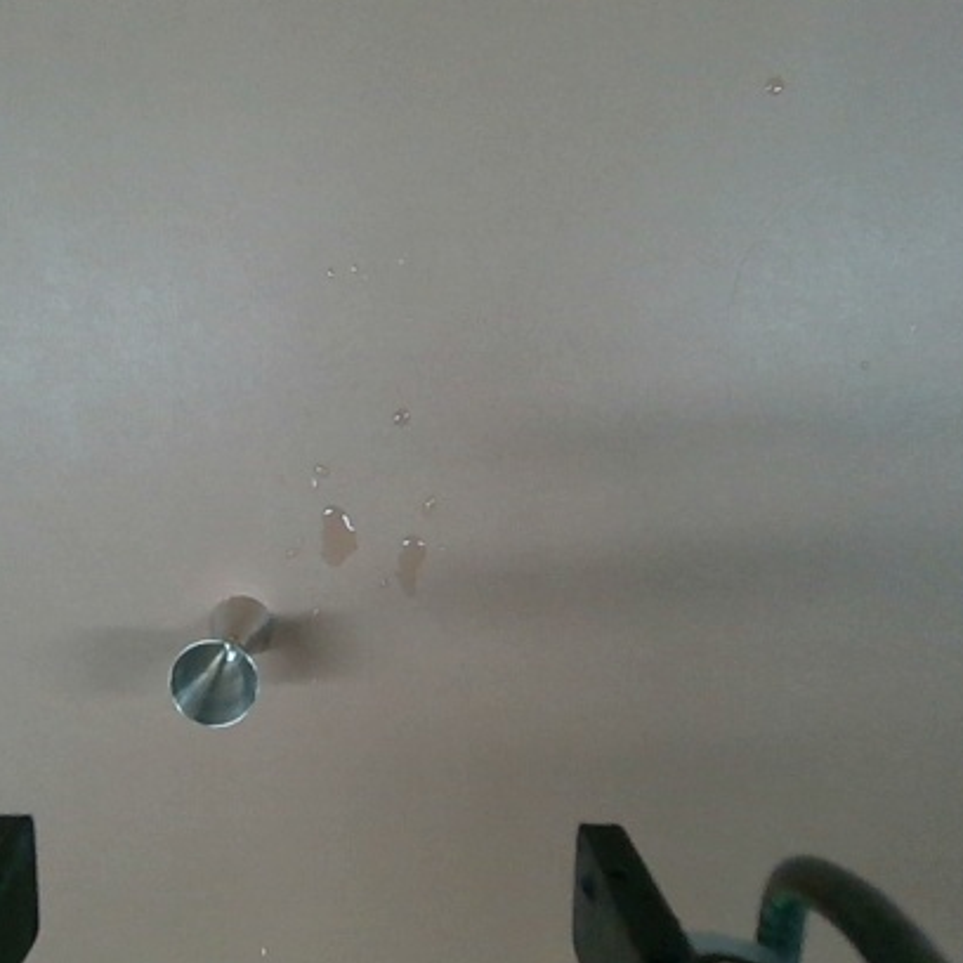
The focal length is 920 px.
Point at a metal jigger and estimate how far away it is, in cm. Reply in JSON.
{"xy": [211, 671], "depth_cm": 49.7}
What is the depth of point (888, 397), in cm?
58.2
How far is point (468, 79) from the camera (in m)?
0.551
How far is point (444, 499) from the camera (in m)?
0.590
